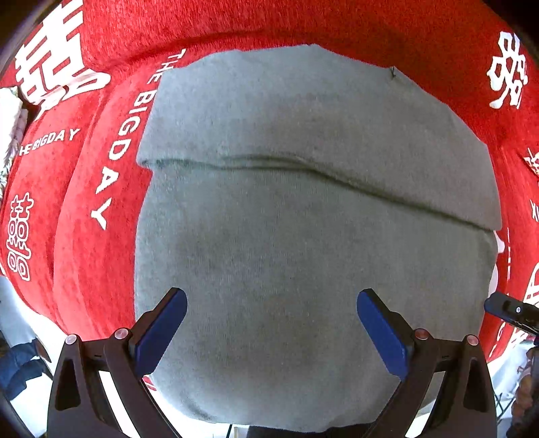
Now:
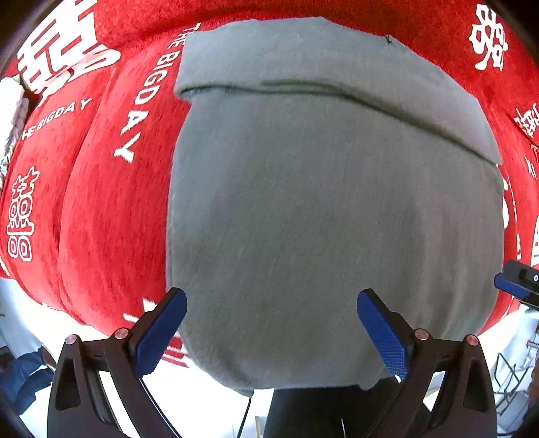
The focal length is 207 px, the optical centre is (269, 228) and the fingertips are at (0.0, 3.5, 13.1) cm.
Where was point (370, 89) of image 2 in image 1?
[349, 162]
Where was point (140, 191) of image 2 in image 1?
[113, 261]
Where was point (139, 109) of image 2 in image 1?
[112, 166]
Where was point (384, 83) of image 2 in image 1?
[372, 148]
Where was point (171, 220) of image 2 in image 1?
[137, 300]
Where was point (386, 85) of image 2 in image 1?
[374, 151]
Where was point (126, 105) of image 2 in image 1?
[102, 156]
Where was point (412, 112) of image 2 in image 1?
[398, 189]
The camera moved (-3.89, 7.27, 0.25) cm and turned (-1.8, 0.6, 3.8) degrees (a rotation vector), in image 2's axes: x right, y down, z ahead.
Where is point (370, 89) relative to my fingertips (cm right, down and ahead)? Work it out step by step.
In image 1: (349, 162)
Lens distortion: too large to triangulate
Depth by eye ≈ 15.0 cm
Right of the camera ≈ 9.9 cm
Down from the camera ≈ -13.6 cm
Offset = (right, down, depth) - fingertips = (9.9, -13.6, 15.0) - (0.0, 3.5, 13.1) = (9.9, -17.1, 1.9) cm
Between the fingers? no
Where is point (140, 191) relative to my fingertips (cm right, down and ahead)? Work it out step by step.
In image 1: (113, 261)
Lens distortion: too large to triangulate
Depth by eye ≈ 16.0 cm
Right of the camera ≈ -11.7 cm
Down from the camera ≈ -3.4 cm
Offset = (right, down, depth) - fingertips = (-11.7, -3.4, 16.0) - (0.0, 3.5, 13.1) = (-11.7, -6.9, 2.9) cm
Between the fingers? no
